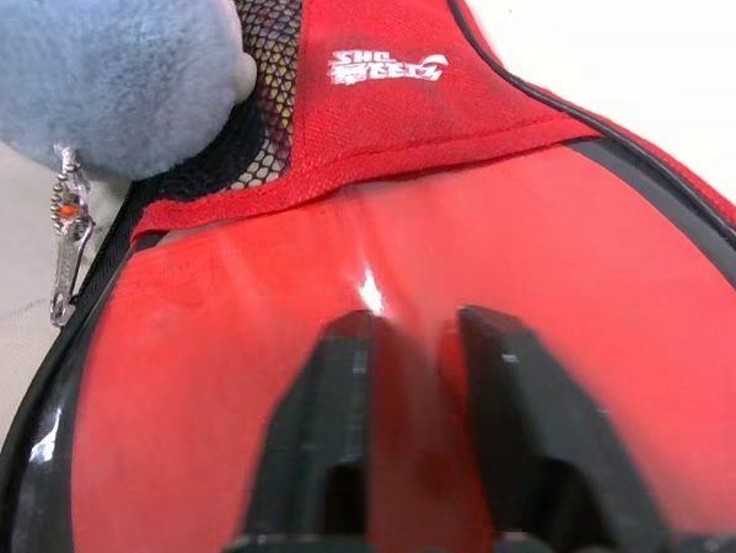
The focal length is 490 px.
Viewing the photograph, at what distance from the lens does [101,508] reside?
3.51 inches

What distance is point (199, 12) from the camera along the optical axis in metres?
0.102

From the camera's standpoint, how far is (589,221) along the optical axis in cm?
12.0

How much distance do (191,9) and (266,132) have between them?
0.104 ft

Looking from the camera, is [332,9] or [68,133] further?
[332,9]

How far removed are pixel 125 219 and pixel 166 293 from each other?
25 millimetres

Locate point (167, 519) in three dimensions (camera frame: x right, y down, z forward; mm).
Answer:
(-37, 45, 88)

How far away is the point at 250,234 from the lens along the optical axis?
0.119m

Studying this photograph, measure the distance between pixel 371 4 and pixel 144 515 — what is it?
146 mm

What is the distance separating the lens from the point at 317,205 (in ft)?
0.398

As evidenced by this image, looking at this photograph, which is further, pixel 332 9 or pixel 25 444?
pixel 332 9

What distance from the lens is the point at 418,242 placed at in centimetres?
11.7

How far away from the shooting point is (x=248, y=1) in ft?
0.467

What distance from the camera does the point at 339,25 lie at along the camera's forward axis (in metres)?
0.139

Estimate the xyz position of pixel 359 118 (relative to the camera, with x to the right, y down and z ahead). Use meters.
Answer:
(-0.002, -0.039, 0.121)

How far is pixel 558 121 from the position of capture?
13.3 cm

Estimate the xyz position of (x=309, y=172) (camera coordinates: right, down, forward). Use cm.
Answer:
(-1.5, -2.6, 12.1)

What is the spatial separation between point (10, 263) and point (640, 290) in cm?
16.7

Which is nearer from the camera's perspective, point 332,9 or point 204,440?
point 204,440

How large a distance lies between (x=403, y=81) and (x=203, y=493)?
0.107 m

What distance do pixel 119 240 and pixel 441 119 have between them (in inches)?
3.40
